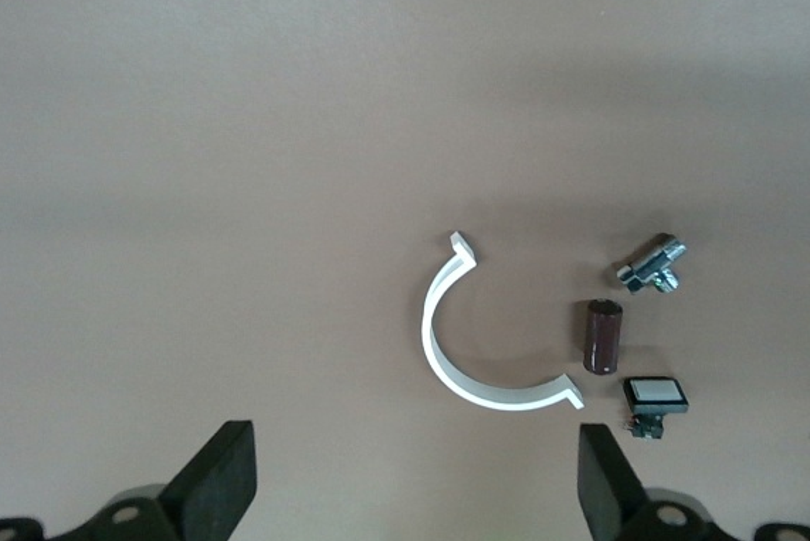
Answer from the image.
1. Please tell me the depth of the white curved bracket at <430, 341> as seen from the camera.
19 in
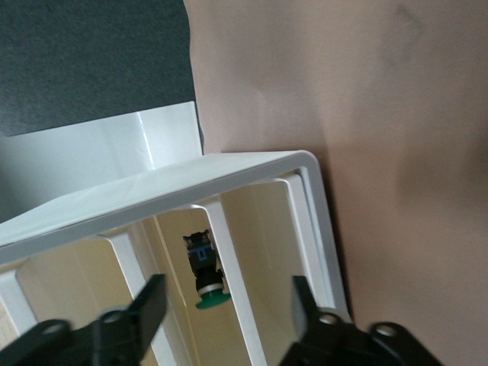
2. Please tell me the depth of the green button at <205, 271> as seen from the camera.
13 in
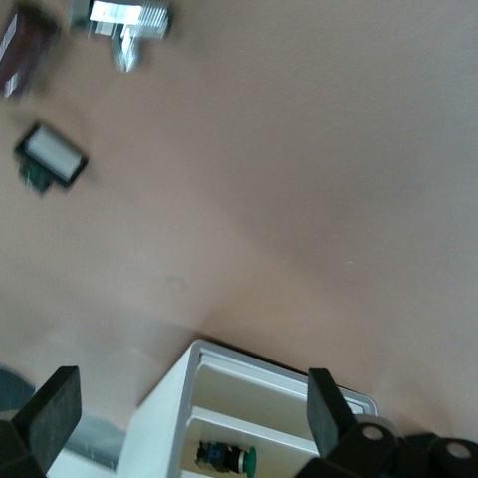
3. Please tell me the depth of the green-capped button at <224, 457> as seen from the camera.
21 in
